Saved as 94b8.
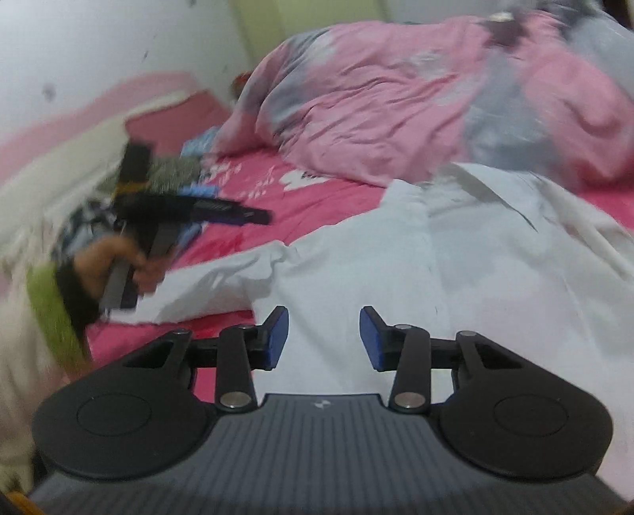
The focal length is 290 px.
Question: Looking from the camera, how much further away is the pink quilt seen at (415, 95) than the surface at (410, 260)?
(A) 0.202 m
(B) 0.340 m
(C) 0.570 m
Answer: (A) 0.202 m

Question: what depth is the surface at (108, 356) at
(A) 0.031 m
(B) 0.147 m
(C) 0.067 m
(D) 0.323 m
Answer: (D) 0.323 m

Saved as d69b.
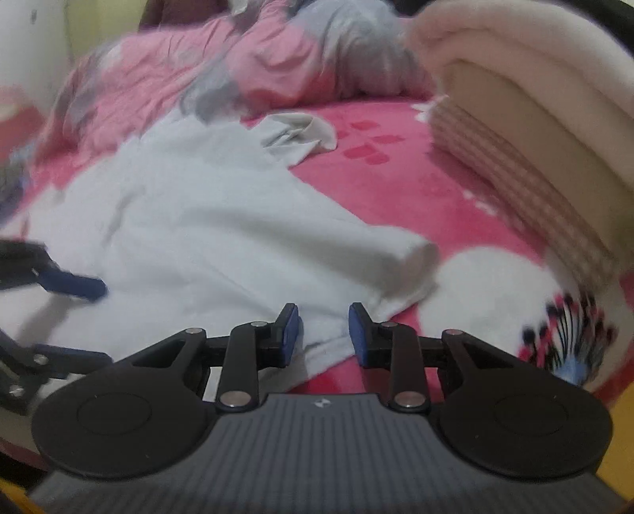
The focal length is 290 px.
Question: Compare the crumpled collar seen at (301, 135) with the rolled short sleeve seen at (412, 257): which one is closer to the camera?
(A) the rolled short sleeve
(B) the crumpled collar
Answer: (A) the rolled short sleeve

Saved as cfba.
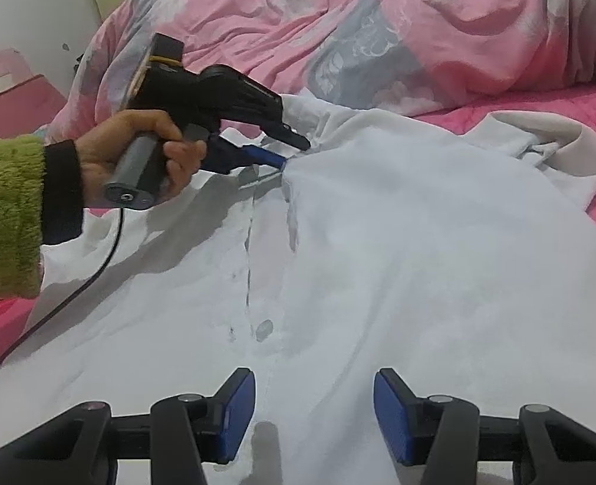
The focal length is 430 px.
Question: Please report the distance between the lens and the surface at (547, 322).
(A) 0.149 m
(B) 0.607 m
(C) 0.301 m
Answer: (A) 0.149 m

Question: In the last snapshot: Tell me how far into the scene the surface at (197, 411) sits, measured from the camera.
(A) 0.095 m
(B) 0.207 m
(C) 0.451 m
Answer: (A) 0.095 m

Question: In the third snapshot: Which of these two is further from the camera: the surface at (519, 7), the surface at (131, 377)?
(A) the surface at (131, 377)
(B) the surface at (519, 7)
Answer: (B) the surface at (519, 7)

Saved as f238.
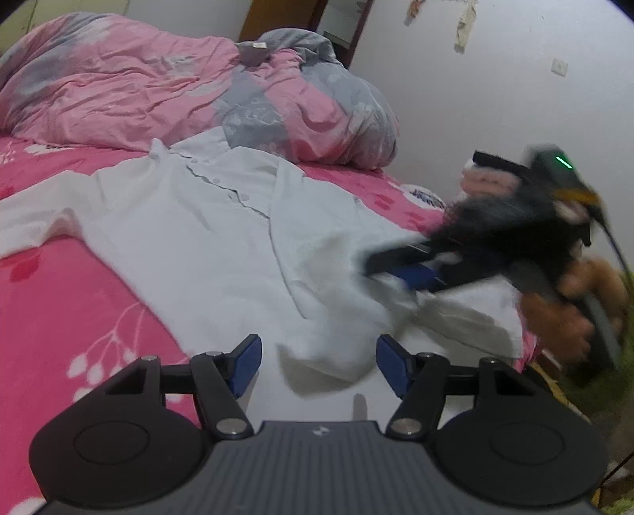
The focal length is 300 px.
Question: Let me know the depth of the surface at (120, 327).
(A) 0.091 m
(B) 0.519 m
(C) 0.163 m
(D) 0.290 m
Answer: (C) 0.163 m

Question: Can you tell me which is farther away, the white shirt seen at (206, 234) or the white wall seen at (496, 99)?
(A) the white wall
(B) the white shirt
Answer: (A) the white wall

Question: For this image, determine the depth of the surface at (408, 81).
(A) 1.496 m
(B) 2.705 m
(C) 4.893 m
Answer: (A) 1.496 m

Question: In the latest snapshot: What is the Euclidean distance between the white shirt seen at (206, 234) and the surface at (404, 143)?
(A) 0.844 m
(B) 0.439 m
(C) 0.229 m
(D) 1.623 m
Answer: (D) 1.623 m

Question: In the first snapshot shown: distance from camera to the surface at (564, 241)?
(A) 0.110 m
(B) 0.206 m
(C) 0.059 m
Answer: (B) 0.206 m

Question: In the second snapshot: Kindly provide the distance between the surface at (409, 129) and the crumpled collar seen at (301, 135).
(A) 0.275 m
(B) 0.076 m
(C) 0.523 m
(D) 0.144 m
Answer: (D) 0.144 m

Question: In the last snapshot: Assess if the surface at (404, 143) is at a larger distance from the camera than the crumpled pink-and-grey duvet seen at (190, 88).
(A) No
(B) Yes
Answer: (B) Yes

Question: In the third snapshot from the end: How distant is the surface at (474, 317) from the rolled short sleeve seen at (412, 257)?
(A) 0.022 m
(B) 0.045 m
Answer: (B) 0.045 m

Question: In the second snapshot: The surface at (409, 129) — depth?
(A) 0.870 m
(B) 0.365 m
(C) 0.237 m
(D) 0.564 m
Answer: (B) 0.365 m

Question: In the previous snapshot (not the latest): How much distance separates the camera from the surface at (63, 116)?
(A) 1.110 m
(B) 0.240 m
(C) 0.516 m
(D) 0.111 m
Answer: (A) 1.110 m

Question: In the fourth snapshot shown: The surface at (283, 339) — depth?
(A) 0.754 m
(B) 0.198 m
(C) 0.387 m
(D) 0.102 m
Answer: (B) 0.198 m

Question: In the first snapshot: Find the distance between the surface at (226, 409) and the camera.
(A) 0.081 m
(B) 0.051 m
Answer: (B) 0.051 m

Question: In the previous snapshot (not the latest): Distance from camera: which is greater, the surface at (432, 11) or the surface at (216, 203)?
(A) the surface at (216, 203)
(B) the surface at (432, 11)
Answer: (B) the surface at (432, 11)

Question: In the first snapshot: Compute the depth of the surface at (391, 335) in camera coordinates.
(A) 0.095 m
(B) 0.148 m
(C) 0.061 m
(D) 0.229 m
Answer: (A) 0.095 m

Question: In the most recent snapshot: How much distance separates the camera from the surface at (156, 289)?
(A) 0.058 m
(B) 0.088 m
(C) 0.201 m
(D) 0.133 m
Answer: (C) 0.201 m

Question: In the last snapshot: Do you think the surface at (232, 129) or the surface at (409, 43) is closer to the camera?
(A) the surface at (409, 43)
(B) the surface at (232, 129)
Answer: (B) the surface at (232, 129)

